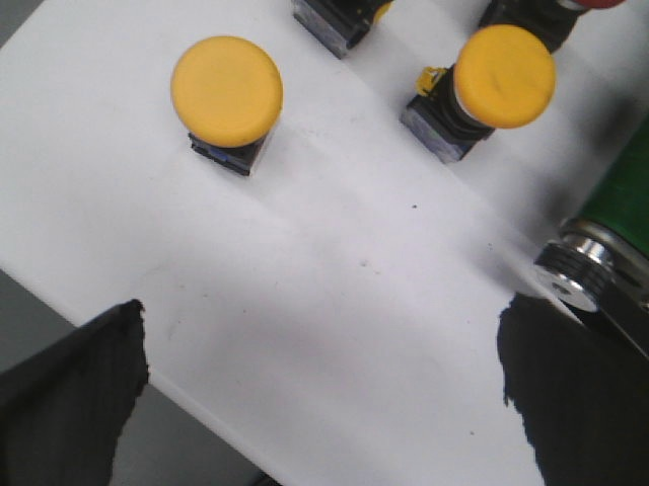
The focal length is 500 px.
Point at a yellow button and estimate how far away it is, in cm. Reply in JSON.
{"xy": [226, 81], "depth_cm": 17.1}
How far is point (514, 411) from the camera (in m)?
0.25
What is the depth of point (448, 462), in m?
0.25
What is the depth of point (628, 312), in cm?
19.2
